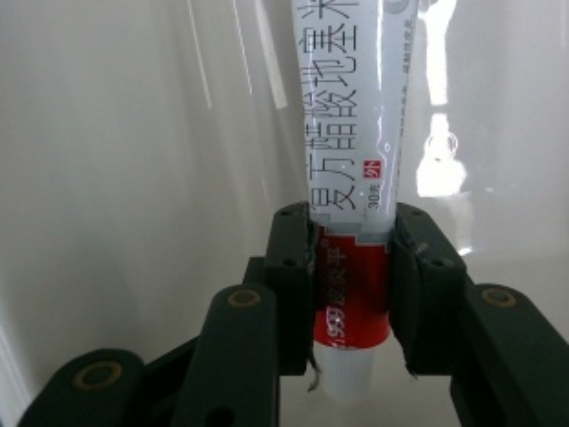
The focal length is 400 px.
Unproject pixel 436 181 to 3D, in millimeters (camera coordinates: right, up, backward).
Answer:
(64, 13, -162)

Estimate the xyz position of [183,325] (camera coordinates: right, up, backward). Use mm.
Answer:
(-49, -55, -199)

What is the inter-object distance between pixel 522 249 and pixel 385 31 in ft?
0.44

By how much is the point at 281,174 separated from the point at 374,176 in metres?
0.09

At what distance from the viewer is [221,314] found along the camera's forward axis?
0.224 ft

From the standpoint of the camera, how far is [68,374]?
6.0 centimetres

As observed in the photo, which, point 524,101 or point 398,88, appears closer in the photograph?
point 398,88

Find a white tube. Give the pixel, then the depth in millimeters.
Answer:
[349, 179], 87 millimeters

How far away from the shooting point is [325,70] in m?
0.08

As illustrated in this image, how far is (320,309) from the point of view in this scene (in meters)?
0.10

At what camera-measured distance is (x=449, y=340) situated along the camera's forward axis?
0.08 metres

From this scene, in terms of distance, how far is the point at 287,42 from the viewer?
15.7 cm

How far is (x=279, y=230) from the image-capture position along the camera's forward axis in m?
0.09

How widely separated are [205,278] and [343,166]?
12.3cm

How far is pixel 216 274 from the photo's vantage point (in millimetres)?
189

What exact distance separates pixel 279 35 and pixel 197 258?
4.07 inches

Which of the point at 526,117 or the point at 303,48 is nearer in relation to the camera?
the point at 303,48

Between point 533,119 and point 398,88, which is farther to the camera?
point 533,119
